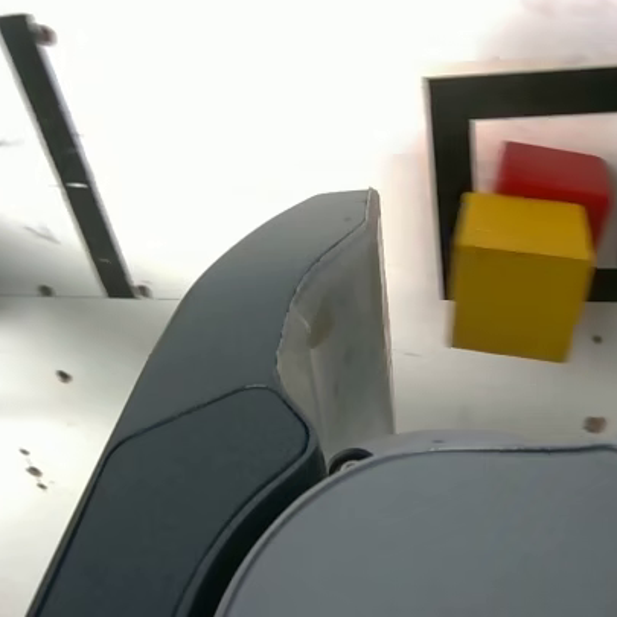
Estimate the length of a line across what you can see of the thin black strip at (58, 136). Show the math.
True size ≈ 14.9 cm
Edge pixels: (9, 16), (125, 298)
Apparent size = √((125 - 9)² + (298 - 16)²) = 305 px
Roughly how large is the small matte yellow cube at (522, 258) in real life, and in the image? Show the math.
True size ≈ 5.2 cm
Edge pixels: (511, 354), (530, 200)
Apparent size = √((530 - 511)² + (354 - 200)²) = 155 px
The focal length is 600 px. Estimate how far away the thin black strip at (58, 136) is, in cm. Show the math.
Depth = focal length × true size / apparent size = 600 × 14.9 / 305 = 29.3 cm
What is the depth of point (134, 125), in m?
0.275
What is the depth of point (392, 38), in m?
0.232
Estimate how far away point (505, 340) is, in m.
0.196
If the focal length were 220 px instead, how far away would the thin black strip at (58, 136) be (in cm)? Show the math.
Depth = focal length × true size / apparent size = 220 × 14.9 / 305 = 10.7 cm
